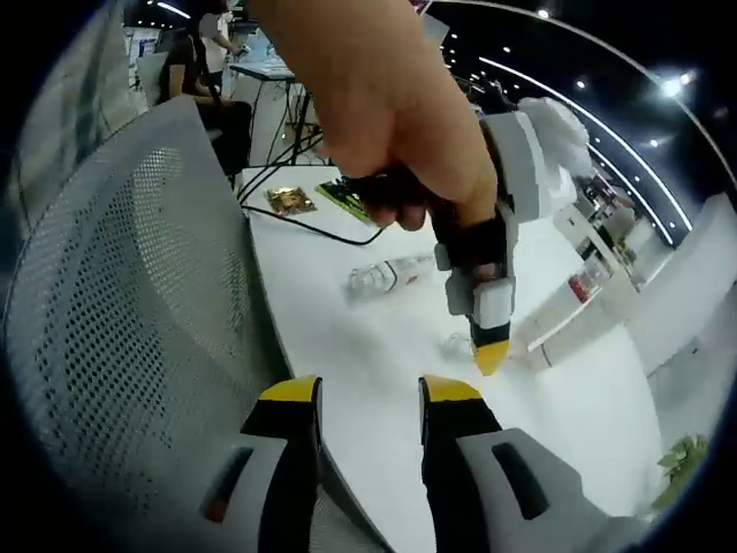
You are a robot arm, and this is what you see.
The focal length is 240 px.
Input: What distance separates the surface at x=321, y=118 from the camera?
1. 0.081 metres
2. 0.206 metres
3. 0.129 metres
4. 0.328 metres
Output: 1. 0.081 metres
Input: What distance separates the surface at x=341, y=294 from the camera?
1. 0.547 metres
2. 0.254 metres
3. 1.179 metres
4. 2.542 metres
Output: 2. 0.254 metres
Input: What distance separates the surface at x=485, y=331 from the camera?
1. 0.231 metres
2. 0.144 metres
Output: 2. 0.144 metres
Input: What distance separates the surface at x=438, y=111 from the camera?
1. 0.071 metres
2. 0.033 metres
3. 0.015 metres
Output: 1. 0.071 metres
Input: What distance separates the surface at x=426, y=383 from the camera?
1. 0.097 metres
2. 0.050 metres
3. 0.186 metres
4. 0.026 metres
Output: 1. 0.097 metres
Input: What distance separates the surface at x=319, y=307 from the camera?
1. 0.442 metres
2. 0.234 metres
Output: 2. 0.234 metres
Input: What's the camera depth reading for the surface at x=463, y=221?
1. 0.123 metres
2. 0.073 metres
Output: 1. 0.123 metres
